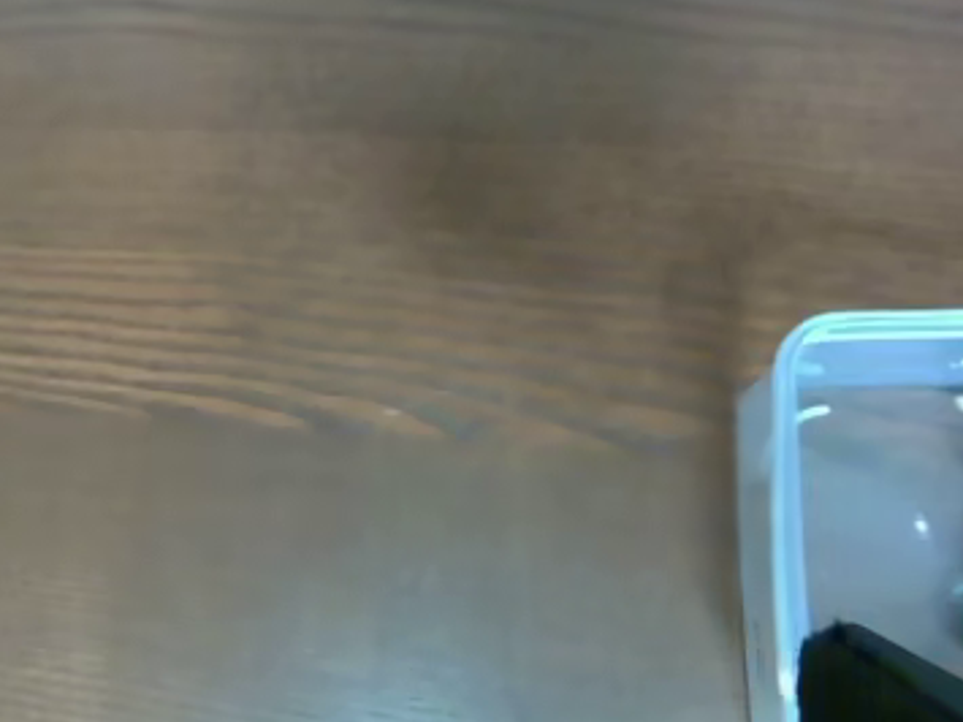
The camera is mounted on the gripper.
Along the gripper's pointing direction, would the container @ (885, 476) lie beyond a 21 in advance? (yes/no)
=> no
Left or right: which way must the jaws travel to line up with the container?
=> right
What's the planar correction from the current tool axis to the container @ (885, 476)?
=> 8.4 in right / 5.1 in down
